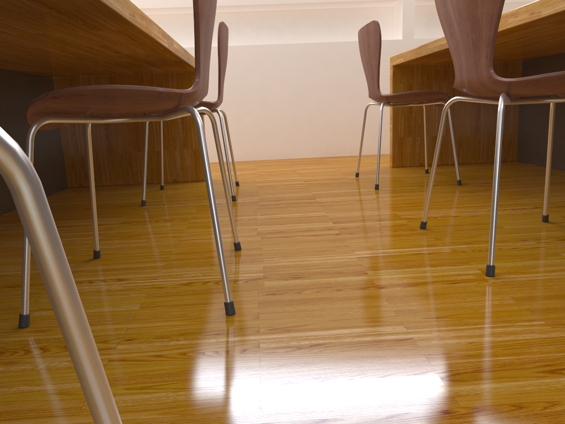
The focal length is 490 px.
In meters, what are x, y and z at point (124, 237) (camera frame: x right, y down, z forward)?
(-0.47, 0.07, 1.46)

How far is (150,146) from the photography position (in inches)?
99.5

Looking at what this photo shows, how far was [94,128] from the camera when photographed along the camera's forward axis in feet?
8.18

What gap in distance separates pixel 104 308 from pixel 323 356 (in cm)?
45

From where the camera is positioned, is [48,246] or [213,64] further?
[213,64]

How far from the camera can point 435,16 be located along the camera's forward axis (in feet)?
11.8

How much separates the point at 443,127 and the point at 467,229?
299 millimetres

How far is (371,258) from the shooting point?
116cm

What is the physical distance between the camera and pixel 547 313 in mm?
819

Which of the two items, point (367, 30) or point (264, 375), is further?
point (367, 30)

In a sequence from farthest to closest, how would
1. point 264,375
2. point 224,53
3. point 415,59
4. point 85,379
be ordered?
point 415,59 → point 224,53 → point 264,375 → point 85,379

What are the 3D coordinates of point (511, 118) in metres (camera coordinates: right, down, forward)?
(1.29, -0.52, 2.76)

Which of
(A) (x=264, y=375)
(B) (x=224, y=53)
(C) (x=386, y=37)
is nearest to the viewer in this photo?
(A) (x=264, y=375)

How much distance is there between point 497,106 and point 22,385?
273cm

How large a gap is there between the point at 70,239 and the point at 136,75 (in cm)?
126

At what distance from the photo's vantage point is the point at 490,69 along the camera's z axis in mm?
1033

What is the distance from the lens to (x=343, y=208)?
172 centimetres

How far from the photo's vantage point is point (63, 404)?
0.62 metres

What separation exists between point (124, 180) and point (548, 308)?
2.17 m

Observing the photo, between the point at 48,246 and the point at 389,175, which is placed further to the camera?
the point at 389,175

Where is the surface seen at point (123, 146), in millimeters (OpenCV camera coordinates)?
(-820, -340, 2520)

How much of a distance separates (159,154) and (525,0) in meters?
2.90

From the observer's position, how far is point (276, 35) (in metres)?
3.57
